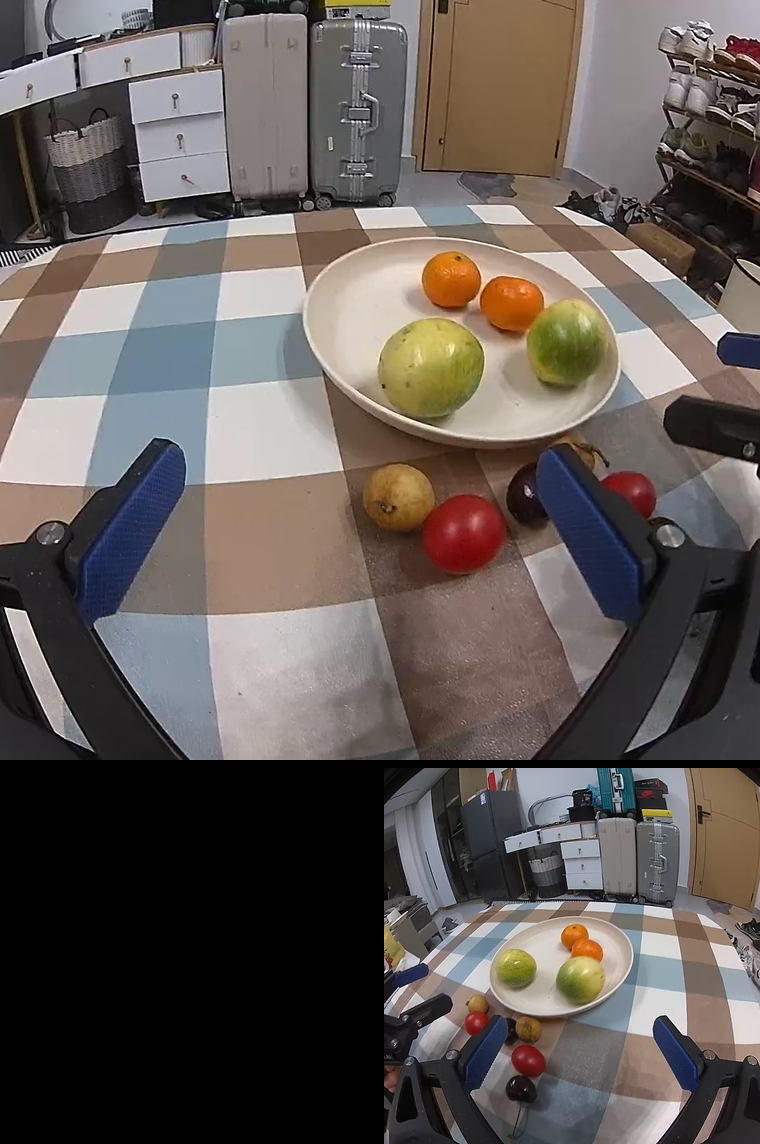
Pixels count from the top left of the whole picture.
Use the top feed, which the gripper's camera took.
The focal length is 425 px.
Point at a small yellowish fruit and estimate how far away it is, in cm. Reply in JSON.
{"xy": [397, 497], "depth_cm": 15.1}
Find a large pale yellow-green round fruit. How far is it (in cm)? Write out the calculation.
Location: (432, 367)
Edges: (380, 352), (478, 385)
Apparent size = sqrt((478 - 380)^2 + (385 - 352)^2) = 103 px
Actual size: about 4.9 cm
Depth = focal length * actual size / apparent size = 425 * 4.9 / 103 = 20.2 cm
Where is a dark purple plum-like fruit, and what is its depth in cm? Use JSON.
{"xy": [524, 500], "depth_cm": 15.6}
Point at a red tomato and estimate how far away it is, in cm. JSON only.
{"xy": [464, 533], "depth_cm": 13.6}
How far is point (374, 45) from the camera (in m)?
1.237
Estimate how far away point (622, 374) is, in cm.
24.5
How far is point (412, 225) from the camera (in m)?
0.411
